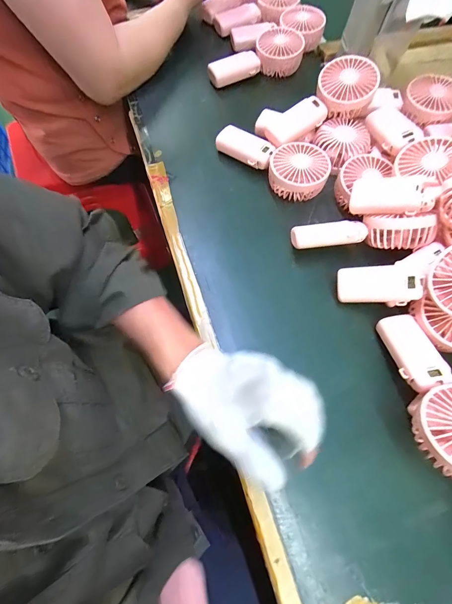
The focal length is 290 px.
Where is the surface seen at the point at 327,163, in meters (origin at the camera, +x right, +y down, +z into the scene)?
(0.147, -0.202, 0.426)

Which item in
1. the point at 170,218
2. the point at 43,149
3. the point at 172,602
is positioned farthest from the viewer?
the point at 43,149

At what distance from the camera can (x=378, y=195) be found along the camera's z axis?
368 millimetres

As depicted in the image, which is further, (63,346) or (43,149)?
(43,149)

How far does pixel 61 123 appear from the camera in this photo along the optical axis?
0.62 metres

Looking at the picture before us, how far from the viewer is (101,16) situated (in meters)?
0.44

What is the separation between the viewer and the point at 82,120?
611 mm

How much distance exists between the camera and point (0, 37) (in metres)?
0.47

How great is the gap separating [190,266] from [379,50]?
477 millimetres

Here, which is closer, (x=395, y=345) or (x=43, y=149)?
(x=395, y=345)

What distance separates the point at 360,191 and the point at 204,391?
31.9cm

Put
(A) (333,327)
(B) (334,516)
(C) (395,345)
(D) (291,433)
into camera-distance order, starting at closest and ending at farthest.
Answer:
(D) (291,433) → (B) (334,516) → (C) (395,345) → (A) (333,327)

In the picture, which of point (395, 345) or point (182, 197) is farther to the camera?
point (182, 197)

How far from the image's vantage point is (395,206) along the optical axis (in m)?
0.36

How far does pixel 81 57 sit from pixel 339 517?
31.28 inches

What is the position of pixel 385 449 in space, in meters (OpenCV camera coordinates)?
(0.183, 0.168, 0.334)

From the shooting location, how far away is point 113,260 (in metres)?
0.31

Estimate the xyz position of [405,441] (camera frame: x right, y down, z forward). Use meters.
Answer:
(0.208, 0.162, 0.339)

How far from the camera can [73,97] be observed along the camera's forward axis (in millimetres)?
556

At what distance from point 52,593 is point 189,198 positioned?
450mm

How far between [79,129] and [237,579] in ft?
2.87

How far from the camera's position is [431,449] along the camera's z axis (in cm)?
27.1

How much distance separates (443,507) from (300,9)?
0.83m
